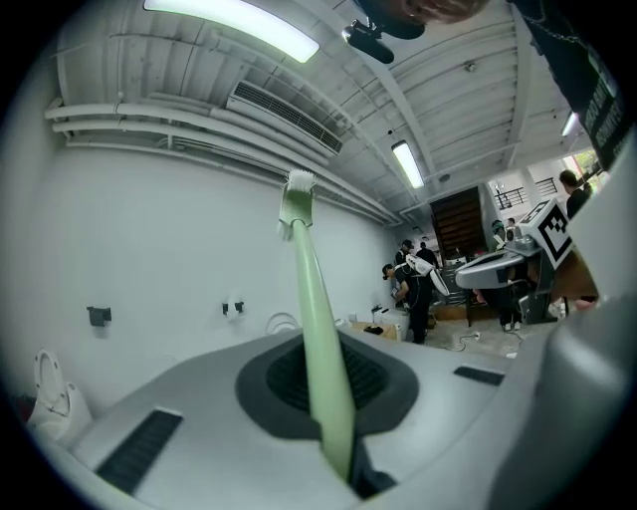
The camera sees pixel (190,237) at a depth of 104.4 cm.
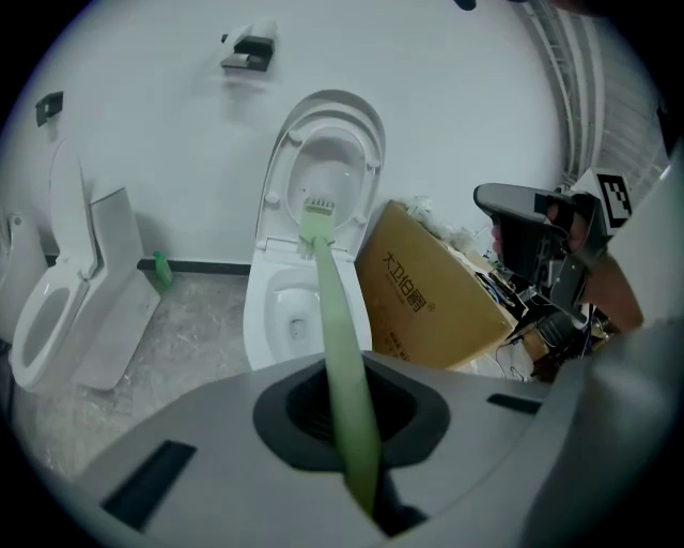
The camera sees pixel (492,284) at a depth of 47.7 cm.
